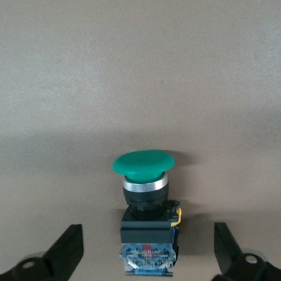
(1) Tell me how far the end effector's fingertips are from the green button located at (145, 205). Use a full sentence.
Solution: The green button located at (145, 205) is located 34 millimetres from the end effector's fingertips.
